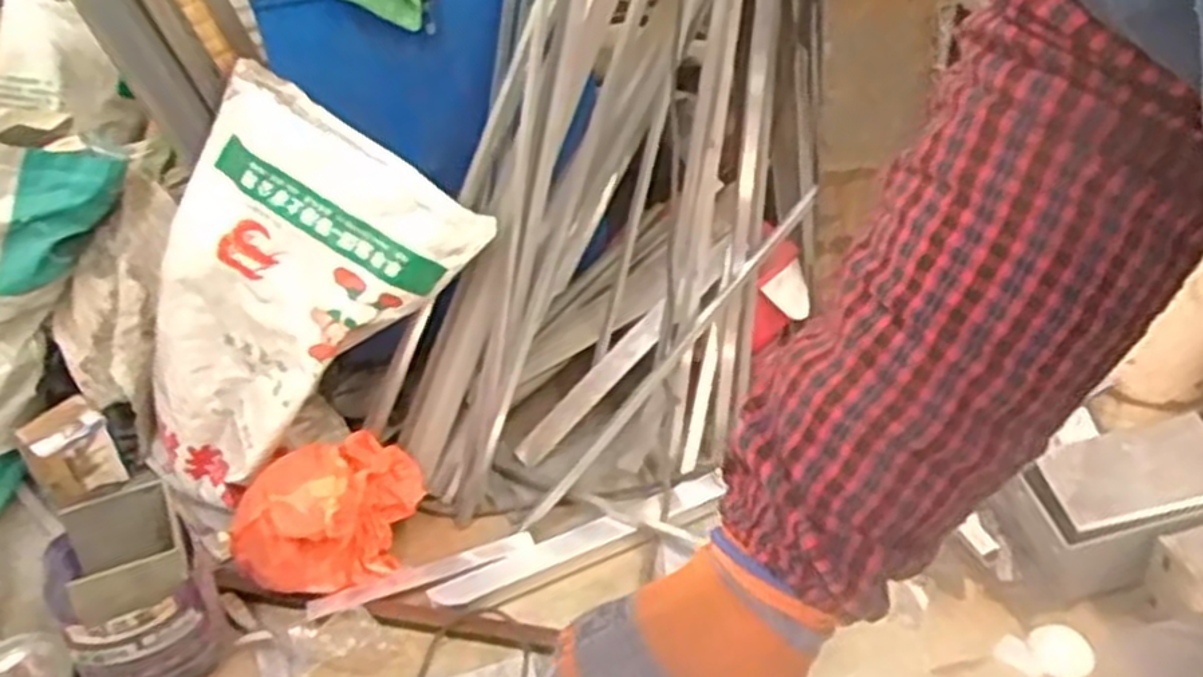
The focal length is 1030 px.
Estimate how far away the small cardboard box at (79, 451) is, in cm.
169.1
